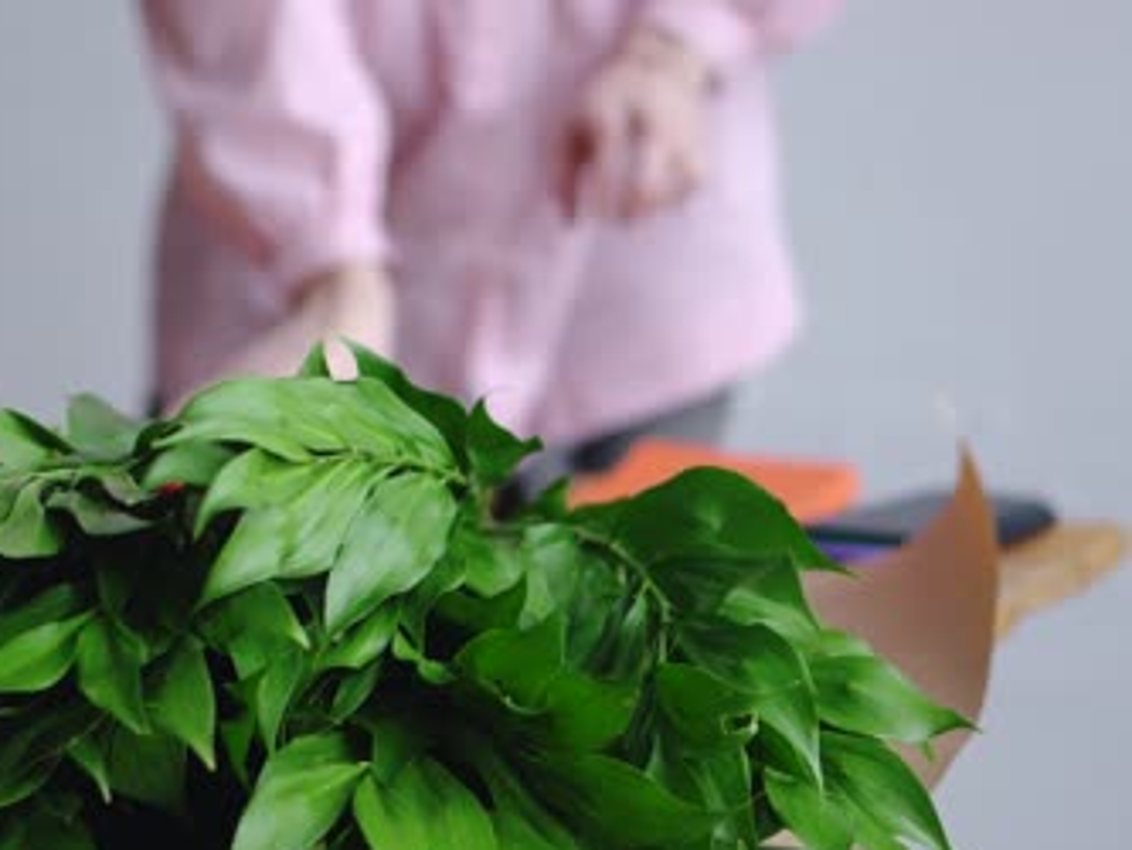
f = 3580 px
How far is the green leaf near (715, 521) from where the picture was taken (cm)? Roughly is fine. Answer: 151
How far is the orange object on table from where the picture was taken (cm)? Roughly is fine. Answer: 230
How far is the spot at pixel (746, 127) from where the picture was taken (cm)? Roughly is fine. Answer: 283
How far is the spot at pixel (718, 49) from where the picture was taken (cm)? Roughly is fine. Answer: 264
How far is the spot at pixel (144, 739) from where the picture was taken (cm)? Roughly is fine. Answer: 140
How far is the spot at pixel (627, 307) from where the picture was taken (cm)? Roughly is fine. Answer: 283
